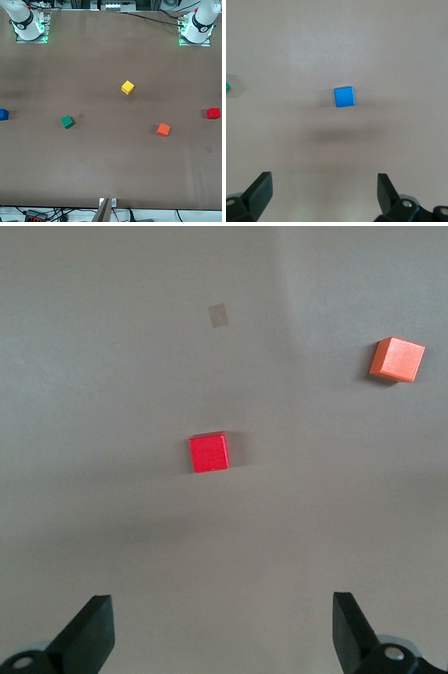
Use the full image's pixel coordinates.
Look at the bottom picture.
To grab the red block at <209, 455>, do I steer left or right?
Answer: Left.
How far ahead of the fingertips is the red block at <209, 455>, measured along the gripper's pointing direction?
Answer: About 361 mm.
